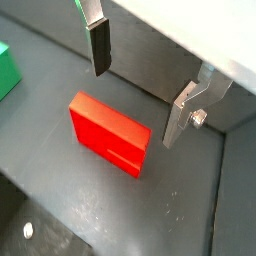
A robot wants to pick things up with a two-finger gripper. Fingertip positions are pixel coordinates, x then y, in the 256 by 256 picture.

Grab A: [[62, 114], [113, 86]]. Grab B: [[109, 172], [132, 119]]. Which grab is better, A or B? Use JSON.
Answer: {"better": "B", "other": "slips"}

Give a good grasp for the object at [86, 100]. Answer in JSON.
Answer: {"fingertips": [[81, 157], [135, 119]]}

